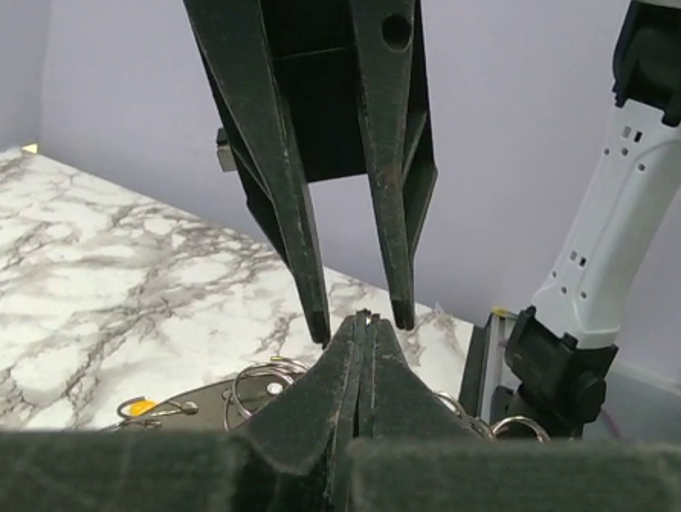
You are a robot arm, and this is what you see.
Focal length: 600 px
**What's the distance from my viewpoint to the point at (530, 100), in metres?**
Roughly 0.740 metres.

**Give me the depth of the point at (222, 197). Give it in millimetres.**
Roughly 902 millimetres.

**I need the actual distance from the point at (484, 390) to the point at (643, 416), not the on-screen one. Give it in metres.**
Roughly 0.215 metres.

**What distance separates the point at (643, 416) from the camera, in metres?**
Roughly 0.692 metres.

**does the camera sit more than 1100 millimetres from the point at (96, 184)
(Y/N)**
N.

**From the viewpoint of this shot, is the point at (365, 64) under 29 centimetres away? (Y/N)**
Y.

